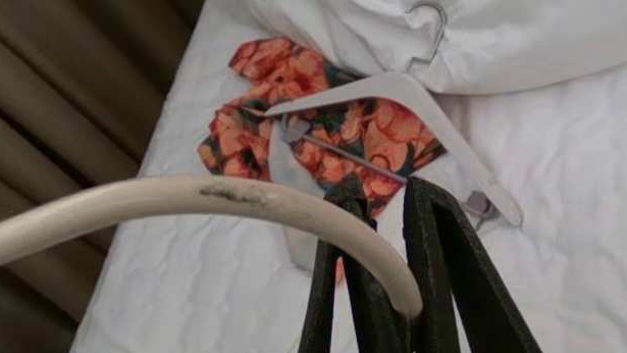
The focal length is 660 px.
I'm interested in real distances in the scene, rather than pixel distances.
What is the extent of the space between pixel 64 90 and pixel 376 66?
3.611 ft

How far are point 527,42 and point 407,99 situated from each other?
0.563 feet

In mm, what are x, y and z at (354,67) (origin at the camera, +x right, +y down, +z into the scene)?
(61, -159, 985)

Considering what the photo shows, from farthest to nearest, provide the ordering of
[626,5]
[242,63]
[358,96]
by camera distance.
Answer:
1. [242,63]
2. [358,96]
3. [626,5]

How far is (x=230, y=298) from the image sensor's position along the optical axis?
92.1 cm

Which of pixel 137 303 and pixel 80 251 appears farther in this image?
pixel 80 251

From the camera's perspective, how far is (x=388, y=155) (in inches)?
36.36

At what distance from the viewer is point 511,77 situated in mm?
860

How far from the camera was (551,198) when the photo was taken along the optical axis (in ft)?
2.579

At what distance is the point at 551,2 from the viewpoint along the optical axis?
78.4cm

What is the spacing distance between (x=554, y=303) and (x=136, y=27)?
1.591 meters

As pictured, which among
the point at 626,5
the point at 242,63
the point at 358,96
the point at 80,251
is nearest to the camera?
the point at 626,5

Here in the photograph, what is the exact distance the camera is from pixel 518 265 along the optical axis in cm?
75.6

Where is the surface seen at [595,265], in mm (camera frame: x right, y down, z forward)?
(315, 99, 711)

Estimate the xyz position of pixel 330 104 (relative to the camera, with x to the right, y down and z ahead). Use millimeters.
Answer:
(27, -105, 987)

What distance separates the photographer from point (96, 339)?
990mm

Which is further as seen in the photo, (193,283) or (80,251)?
(80,251)

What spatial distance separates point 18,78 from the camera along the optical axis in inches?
64.41

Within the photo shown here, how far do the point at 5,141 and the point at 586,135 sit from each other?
135.3 centimetres

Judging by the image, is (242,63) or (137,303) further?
(242,63)

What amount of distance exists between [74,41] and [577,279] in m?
1.520

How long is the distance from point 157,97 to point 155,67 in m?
0.095

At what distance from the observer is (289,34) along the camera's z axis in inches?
42.91
